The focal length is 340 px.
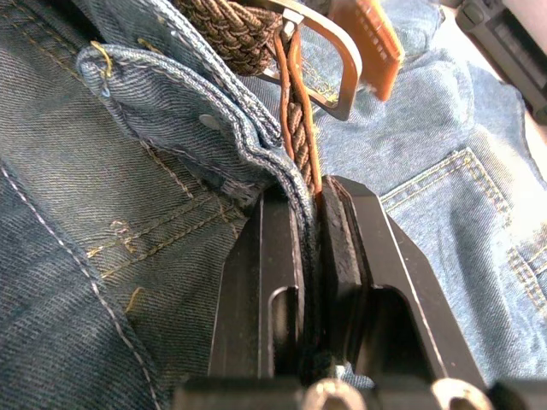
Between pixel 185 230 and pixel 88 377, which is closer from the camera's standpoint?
pixel 88 377

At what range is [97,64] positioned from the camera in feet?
0.262

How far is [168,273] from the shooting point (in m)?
0.097

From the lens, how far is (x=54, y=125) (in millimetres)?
106

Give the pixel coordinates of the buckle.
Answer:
[328, 63]

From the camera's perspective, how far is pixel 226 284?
2.41 inches

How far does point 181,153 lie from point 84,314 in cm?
4.9

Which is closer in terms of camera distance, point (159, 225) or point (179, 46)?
point (179, 46)

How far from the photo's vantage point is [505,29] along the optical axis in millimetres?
360

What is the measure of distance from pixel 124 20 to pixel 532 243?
0.817 ft

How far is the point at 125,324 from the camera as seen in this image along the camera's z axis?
3.32 inches

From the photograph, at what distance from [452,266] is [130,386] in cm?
17.1

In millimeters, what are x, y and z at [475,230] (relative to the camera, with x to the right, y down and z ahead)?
(119, 17, 198)

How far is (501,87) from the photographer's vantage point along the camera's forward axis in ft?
1.084

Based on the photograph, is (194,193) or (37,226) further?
(194,193)

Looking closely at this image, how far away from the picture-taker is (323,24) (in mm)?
88

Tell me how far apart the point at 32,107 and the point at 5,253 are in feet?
0.165

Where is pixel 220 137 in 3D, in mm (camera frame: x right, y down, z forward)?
(-15, -17, 90)
